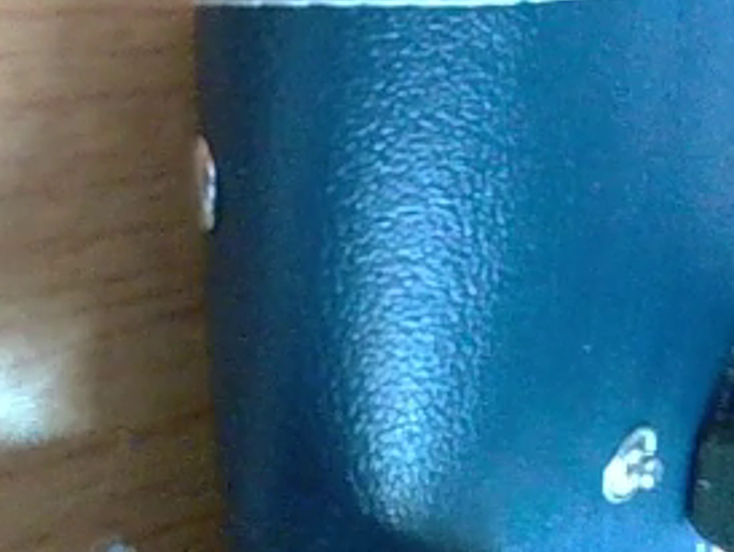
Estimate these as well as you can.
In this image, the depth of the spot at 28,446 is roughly 8 centimetres.
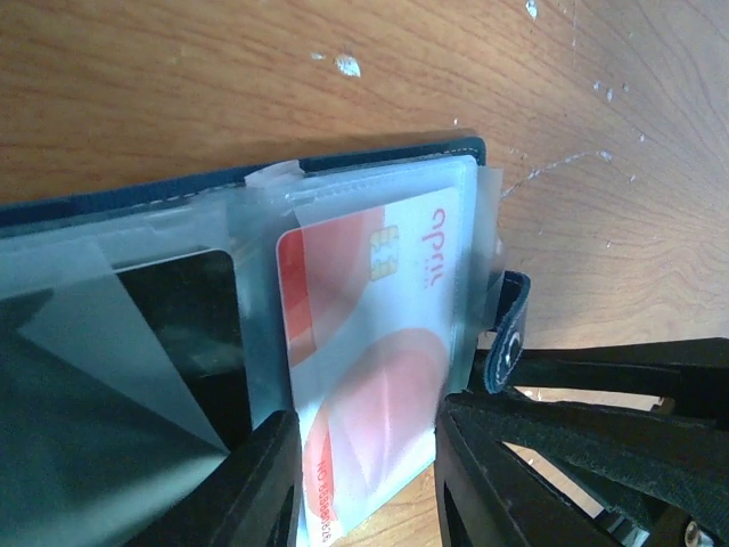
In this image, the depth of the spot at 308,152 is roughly 9 centimetres.
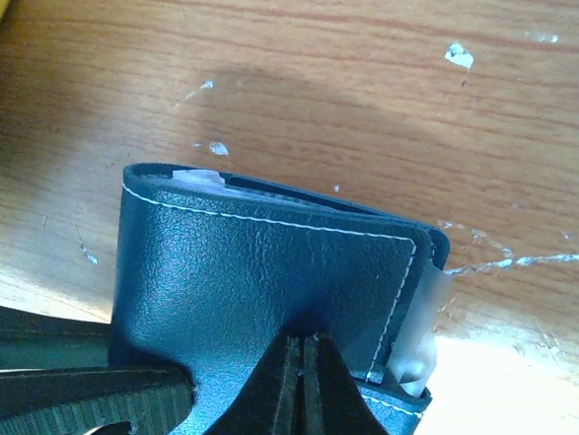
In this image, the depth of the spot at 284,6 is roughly 10 centimetres.
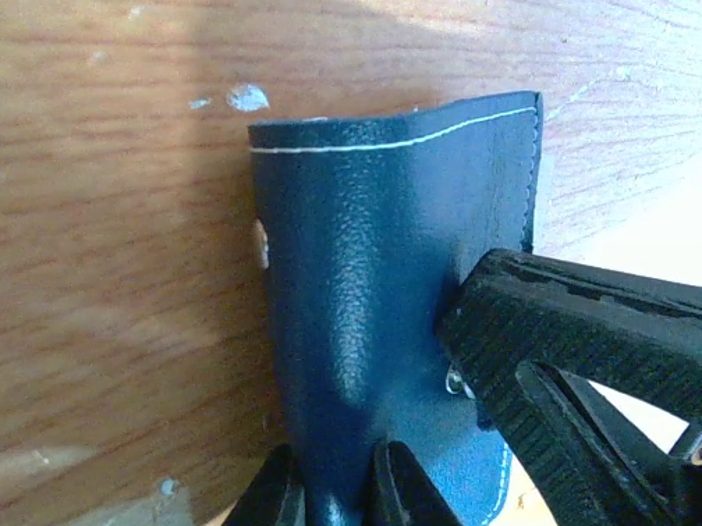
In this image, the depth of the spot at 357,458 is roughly 8 centimetres.
